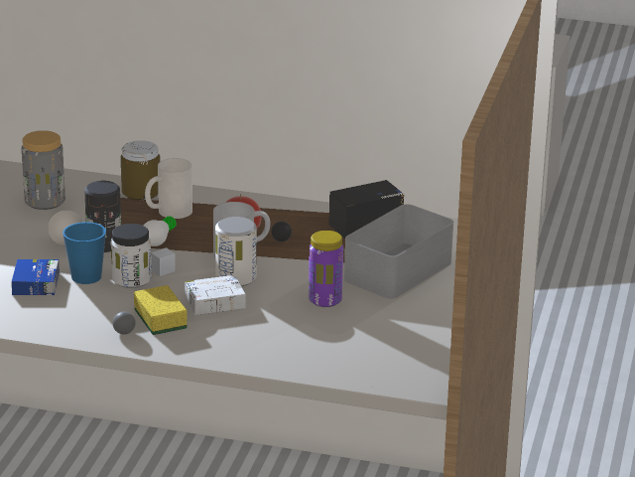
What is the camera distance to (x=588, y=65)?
255.08 inches

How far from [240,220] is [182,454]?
3.522ft

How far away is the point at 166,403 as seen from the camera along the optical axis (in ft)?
14.255

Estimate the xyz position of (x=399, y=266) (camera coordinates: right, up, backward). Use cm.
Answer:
(14.7, -5.1, -331.7)

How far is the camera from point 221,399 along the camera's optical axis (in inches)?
169.29

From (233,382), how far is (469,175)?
0.581 meters

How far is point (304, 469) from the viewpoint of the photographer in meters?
4.238

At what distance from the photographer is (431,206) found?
3.940 meters

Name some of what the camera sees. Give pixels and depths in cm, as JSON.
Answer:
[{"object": "block", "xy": [163, 261], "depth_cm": 339.4}, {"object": "bin", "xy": [393, 240], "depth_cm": 349.5}]

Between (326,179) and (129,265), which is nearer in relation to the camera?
(129,265)

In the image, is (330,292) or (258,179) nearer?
(330,292)

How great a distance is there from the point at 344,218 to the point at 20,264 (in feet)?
2.032

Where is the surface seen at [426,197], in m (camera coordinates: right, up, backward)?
(0.231, 0.088, -3.934)

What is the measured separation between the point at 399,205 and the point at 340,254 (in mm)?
331

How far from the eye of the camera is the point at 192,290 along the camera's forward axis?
3295mm

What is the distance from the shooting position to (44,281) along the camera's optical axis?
331.9 cm

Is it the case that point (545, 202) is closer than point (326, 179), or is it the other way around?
point (326, 179)

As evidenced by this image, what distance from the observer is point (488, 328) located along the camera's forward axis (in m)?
3.260
